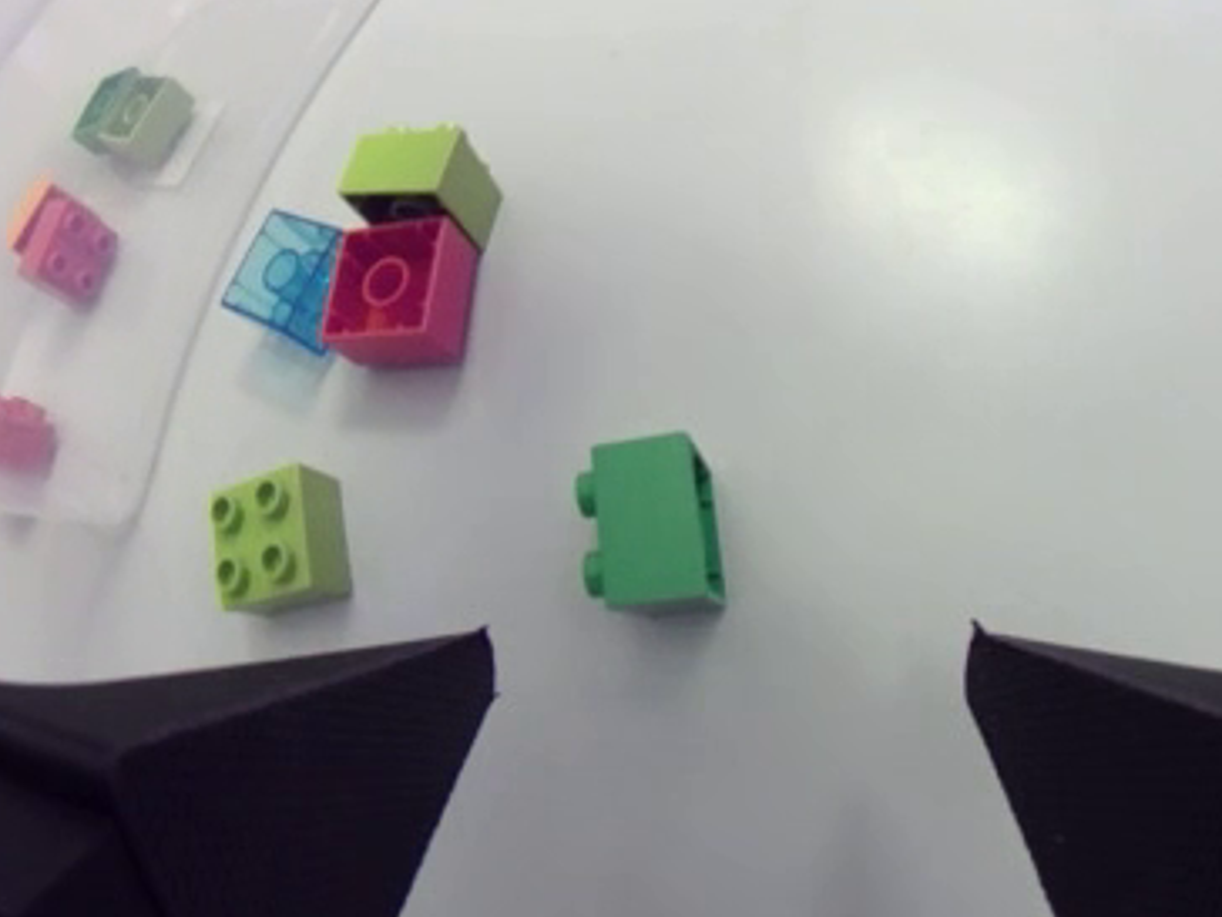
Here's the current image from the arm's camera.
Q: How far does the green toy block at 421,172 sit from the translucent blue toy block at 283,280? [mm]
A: 52 millimeters or so.
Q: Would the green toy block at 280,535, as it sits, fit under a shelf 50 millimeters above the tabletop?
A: yes
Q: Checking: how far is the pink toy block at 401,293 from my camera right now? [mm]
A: It's about 169 millimeters away.
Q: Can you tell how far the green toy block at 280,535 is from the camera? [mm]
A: 161 millimeters from the camera.
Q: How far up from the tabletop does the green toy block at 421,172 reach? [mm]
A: It stands 32 millimeters high.
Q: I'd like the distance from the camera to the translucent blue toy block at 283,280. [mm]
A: That's 177 millimeters.
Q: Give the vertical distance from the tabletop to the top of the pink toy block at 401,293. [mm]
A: Its top is 23 millimeters up.
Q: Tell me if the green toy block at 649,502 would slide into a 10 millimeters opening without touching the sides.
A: no
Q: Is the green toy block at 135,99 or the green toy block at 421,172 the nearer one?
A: Pretty sure it's the green toy block at 421,172.
